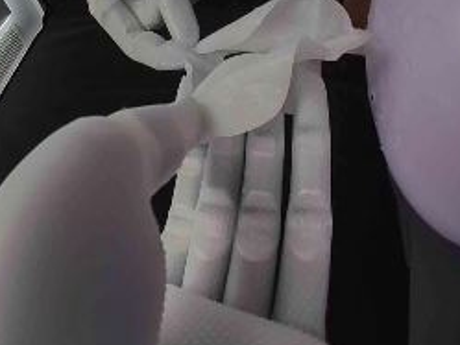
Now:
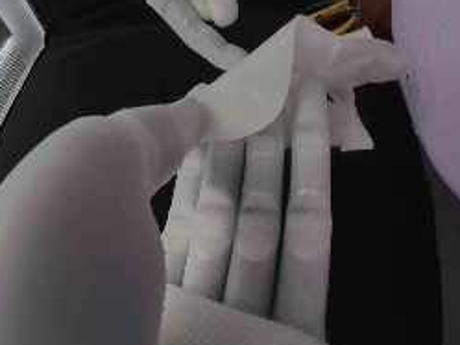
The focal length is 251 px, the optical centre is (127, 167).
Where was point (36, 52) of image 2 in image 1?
[34, 32]
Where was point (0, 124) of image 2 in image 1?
out of view
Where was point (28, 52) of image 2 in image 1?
[26, 31]
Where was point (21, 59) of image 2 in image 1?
[19, 38]
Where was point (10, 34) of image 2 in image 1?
[8, 12]
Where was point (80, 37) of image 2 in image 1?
[78, 21]
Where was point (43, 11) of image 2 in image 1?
out of view
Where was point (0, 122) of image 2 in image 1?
out of view
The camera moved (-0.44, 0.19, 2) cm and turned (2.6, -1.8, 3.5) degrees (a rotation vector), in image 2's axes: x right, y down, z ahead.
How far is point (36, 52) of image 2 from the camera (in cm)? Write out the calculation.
Match in image 1: (34, 32)
Lens distortion: too large to triangulate
Depth ~ 147.3 cm
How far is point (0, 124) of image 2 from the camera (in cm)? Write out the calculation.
Match in image 1: out of view, so can't triangulate
Depth ~ 129.1 cm
